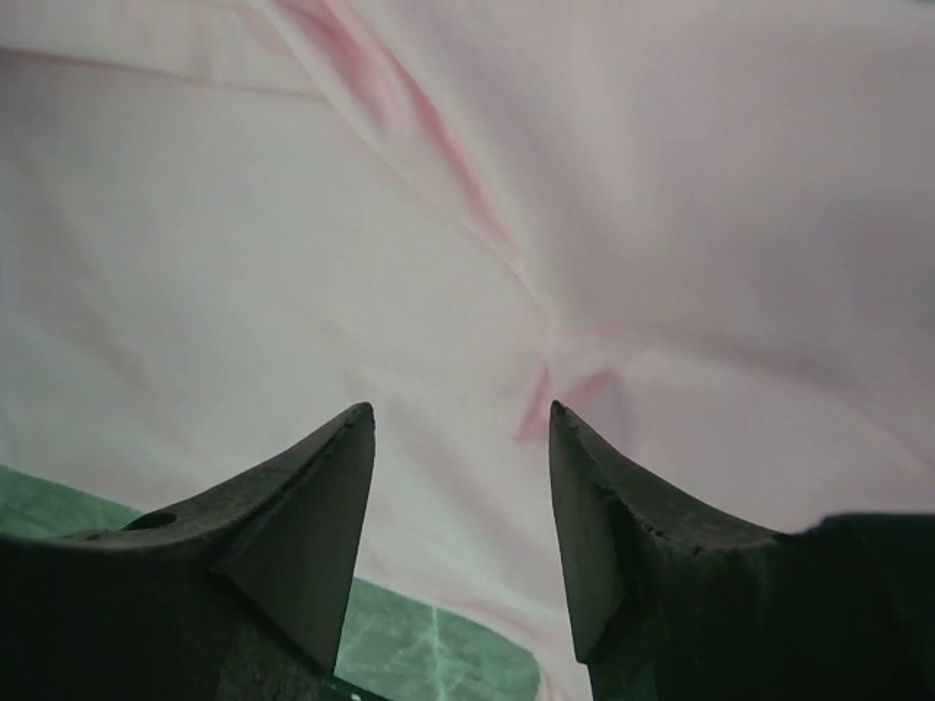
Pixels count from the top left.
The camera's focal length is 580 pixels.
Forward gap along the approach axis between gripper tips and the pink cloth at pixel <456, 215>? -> 11.7 centimeters.
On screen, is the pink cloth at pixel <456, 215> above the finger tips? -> Yes.
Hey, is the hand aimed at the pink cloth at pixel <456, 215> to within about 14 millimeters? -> No.
